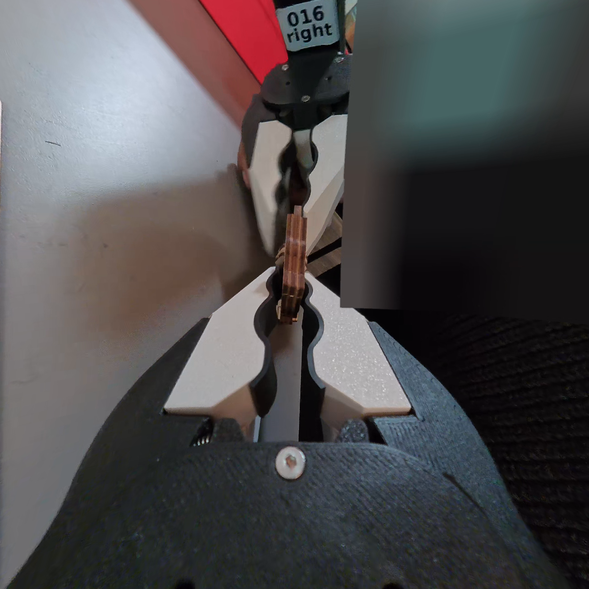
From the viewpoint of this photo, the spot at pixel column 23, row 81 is 0.11 m away.
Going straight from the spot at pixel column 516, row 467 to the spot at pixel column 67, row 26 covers 0.36 m.
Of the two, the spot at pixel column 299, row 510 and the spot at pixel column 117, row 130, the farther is the spot at pixel column 117, row 130.
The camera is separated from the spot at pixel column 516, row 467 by 0.15 m.
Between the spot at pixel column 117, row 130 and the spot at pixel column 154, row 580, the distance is 0.18 m.
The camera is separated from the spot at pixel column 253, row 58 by 0.30 m.
